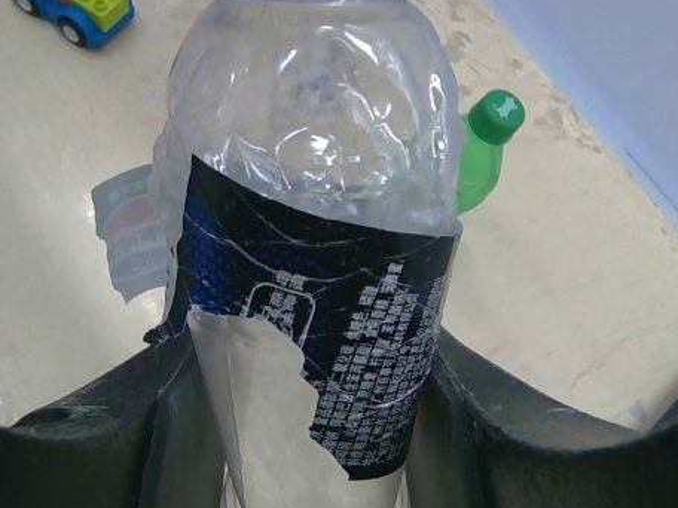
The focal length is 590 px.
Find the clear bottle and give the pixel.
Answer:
(310, 214)

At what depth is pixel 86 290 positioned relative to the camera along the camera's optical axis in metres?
0.408

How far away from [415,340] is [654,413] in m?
0.494

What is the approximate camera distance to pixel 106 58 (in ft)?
1.578

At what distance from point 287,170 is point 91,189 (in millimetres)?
405

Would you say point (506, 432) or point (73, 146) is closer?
point (506, 432)

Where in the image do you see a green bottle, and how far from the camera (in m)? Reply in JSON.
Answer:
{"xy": [480, 147], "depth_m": 0.378}

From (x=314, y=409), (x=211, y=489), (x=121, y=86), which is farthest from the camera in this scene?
(x=121, y=86)

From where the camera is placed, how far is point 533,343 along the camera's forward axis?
0.488 meters

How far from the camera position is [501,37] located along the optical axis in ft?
2.034

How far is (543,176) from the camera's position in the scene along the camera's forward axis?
561 mm

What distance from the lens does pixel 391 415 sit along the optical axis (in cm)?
9.0

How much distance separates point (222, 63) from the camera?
0.246 feet

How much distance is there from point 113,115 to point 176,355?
414 mm

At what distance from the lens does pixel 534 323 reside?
0.496 meters

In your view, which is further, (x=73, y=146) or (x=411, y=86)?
(x=73, y=146)

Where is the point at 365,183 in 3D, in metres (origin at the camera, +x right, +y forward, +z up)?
(0.003, 0.074, 0.009)

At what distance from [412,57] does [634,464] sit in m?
0.056

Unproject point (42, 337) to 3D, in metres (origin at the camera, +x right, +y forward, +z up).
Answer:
(-0.200, 0.388, -0.057)
